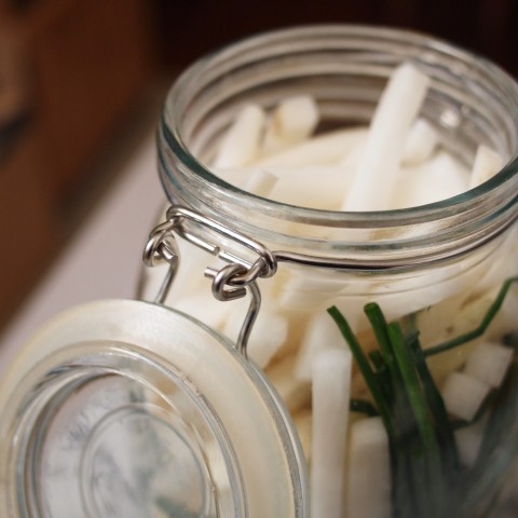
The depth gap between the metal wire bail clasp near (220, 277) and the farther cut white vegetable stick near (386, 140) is 0.065 m.
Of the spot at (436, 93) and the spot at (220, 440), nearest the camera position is the spot at (220, 440).
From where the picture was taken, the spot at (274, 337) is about 0.336 m away.
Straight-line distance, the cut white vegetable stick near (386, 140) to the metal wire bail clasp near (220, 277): 0.090 m.
